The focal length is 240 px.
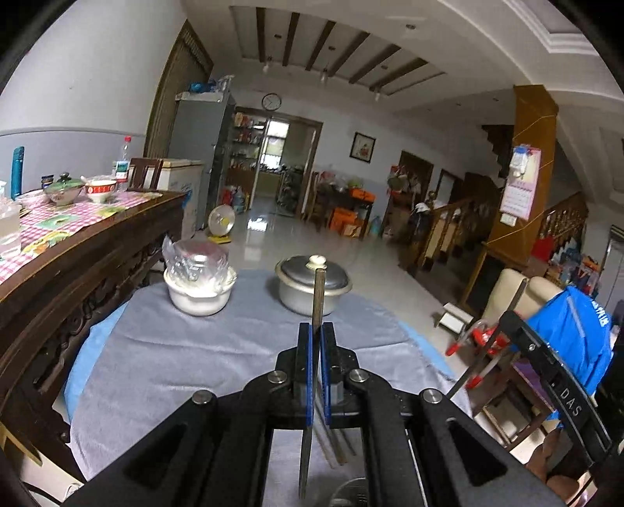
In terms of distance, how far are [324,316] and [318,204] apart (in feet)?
13.288

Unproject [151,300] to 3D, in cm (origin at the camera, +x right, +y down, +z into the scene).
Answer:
(-40.5, 8.2, 50.5)

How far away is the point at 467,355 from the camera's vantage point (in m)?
1.572

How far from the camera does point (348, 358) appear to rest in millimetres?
92

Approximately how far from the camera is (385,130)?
4251mm

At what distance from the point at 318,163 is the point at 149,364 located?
4645 mm

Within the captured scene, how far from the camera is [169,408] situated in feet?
0.928

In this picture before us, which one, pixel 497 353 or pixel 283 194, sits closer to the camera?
pixel 497 353

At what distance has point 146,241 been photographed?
593mm

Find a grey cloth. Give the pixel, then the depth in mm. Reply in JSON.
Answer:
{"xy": [175, 362], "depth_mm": 372}

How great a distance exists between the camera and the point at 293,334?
55.5cm

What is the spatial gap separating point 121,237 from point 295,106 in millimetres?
4545

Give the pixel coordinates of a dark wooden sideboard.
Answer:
(78, 265)

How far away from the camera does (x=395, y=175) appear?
469.1 centimetres

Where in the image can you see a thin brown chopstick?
[318,293]

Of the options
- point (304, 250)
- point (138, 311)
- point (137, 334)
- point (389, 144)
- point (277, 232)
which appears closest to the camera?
point (137, 334)

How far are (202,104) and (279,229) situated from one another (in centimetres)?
217.9

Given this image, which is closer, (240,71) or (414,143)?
(240,71)

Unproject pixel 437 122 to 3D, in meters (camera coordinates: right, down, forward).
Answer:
(2.676, -3.093, 3.884)

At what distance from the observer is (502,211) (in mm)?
1662
